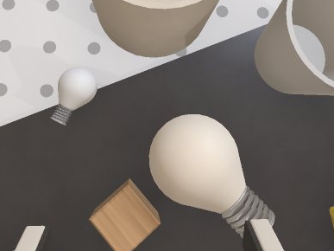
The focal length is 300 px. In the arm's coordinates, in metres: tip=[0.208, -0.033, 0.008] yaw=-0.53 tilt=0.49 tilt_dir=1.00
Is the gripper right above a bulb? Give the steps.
Bulb: pixel (204, 170)
Where the gripper would land: (144, 190)
Offset right in the image: about 0.032 m
Offset up in the image: about 0.020 m
Image right, in the arm's axes = (cos(yaw), sin(yaw)) = (cos(-0.53), sin(-0.53)) = (0.863, -0.506)
Image up, in the arm's axes = (-sin(yaw), cos(yaw)) = (0.506, 0.863)
Move = offset right * image right + offset up * image up = 0.032 * (0.863, -0.506) + 0.020 * (0.506, 0.863) = (0.038, 0.001) m
New position = tip + move = (0.208, -0.033) + (0.038, 0.001) = (0.246, -0.032) m
Length of the move = sqrt(0.038^2 + 0.001^2) = 0.038 m
Lined up (within 0.02 m)? 0.038 >= 0.02, so no
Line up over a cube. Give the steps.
Cube: pixel (125, 219)
Where the gripper would land: (144, 190)
Offset right in the image: about -0.012 m
Offset up in the image: about -0.011 m
Image right, in the arm's axes = (cos(yaw), sin(yaw)) = (cos(-0.53), sin(-0.53)) = (0.863, -0.506)
Image up, in the arm's axes = (-sin(yaw), cos(yaw)) = (0.506, 0.863)
Move = offset right * image right + offset up * image up = -0.012 * (0.863, -0.506) + (-0.011) * (0.506, 0.863) = (-0.016, -0.003) m
New position = tip + move = (0.208, -0.033) + (-0.016, -0.003) = (0.192, -0.036) m
Length of the move = sqrt((-0.016)^2 + (-0.003)^2) = 0.016 m
Already lined up (within 0.02 m)? 0.016 < 0.02, so yes
